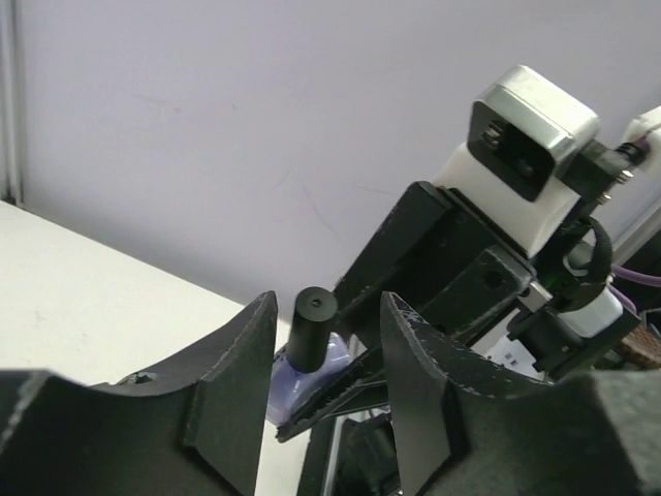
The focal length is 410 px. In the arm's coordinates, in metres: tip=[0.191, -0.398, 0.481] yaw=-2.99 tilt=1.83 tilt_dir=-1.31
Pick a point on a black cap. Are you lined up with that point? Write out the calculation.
Black cap: pixel (312, 326)
Where the gripper would land, going straight down: below the image
Error right in the image ≈ -0.006 m
Error up in the image ≈ -0.015 m (measured in the arm's xy plane; from this camera angle, the point appears above the landing spot)
Image right, in the arm's axes = (cos(yaw), sin(yaw)) = (cos(-2.99), sin(-2.99)) = (-0.989, -0.151)
Image up, in the arm's axes = (-sin(yaw), cos(yaw)) = (0.151, -0.989)
Move = error right · image right + error up · image up = -0.006 · (-0.989, -0.151) + (-0.015) · (0.151, -0.989) = (0.004, 0.016) m
New position = tip + move = (0.191, -0.398) + (0.004, 0.016) = (0.195, -0.382) m
Length of the move = √(0.004² + 0.016²) = 0.016 m
Lined up (within 0.02 m)? 0.016 < 0.02, so yes
